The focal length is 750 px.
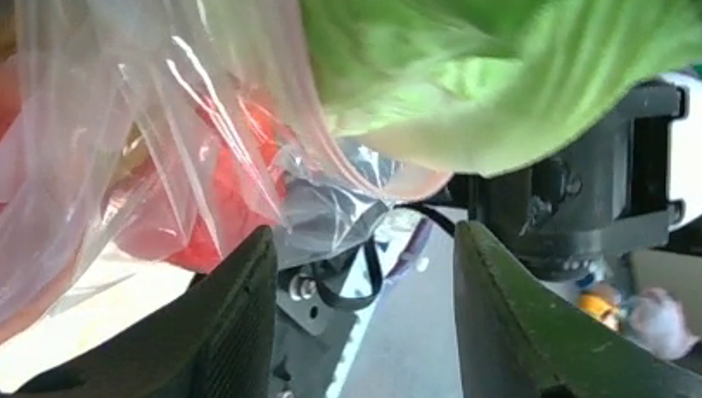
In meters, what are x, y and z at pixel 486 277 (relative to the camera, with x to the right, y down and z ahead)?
(0.021, 0.012, 0.114)

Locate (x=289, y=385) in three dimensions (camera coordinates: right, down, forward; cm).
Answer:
(-2.9, 8.7, 36.0)

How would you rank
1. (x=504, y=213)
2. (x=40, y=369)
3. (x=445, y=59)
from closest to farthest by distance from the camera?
(x=445, y=59), (x=40, y=369), (x=504, y=213)

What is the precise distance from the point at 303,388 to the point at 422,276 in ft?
0.420

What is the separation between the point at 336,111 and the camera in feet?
0.479

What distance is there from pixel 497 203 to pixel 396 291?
16.0 centimetres

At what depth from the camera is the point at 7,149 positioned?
135 mm

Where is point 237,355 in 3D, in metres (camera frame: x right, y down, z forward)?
(-0.014, 0.020, 0.097)

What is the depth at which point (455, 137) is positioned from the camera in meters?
0.159

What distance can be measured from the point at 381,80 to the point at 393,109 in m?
0.013

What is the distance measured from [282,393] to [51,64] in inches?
9.66

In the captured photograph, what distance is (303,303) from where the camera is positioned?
1.168ft

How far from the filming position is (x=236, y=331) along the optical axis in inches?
3.86

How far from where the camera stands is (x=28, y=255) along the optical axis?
0.140 meters

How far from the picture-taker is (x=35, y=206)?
0.140 metres

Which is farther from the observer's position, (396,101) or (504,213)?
(504,213)

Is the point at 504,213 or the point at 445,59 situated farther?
the point at 504,213

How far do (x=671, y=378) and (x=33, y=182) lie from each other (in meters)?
0.112

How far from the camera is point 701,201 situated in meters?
0.308

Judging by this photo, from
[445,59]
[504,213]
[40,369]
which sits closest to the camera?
[445,59]

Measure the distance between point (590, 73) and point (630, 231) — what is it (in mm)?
165

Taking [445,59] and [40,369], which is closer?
[445,59]

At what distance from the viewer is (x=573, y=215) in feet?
0.932
